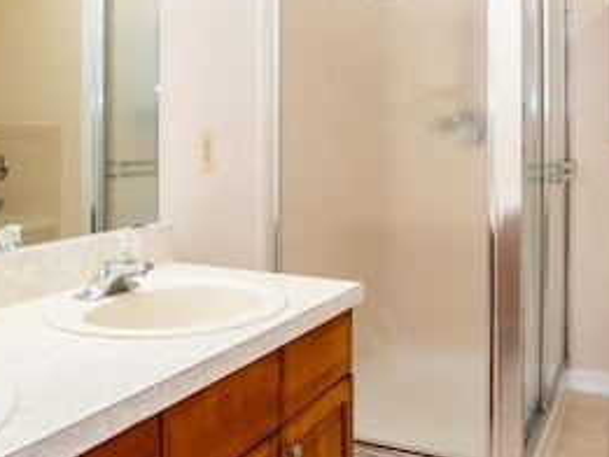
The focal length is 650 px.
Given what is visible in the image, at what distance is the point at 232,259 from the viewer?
7.01 feet

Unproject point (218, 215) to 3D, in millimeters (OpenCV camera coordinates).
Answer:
(-262, -51, 2051)

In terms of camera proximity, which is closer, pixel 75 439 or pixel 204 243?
pixel 75 439

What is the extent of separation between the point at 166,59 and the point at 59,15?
33 centimetres

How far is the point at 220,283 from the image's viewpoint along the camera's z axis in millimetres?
1575

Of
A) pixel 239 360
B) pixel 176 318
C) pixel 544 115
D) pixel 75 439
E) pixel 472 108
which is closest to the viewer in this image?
pixel 75 439

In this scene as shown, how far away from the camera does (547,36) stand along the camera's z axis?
246cm

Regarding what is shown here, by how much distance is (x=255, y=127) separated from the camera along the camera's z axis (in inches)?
86.8

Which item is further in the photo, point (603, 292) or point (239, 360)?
point (603, 292)

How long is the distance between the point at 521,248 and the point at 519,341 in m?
0.28

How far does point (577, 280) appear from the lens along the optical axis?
2928 mm

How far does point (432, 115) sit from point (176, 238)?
858mm

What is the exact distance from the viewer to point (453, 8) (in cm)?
192

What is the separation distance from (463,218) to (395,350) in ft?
1.65

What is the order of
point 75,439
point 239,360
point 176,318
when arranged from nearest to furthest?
point 75,439 < point 239,360 < point 176,318

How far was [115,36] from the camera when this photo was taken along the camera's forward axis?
164cm

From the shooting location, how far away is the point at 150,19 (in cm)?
170

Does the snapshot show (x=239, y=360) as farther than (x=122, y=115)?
No

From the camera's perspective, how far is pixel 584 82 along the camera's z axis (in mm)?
2769

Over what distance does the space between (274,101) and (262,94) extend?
0.05m

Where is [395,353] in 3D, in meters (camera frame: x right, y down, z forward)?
(0.30, 0.39, 2.21)

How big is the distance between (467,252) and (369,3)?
86 centimetres

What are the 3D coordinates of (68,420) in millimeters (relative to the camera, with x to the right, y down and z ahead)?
(-281, 224, 849)
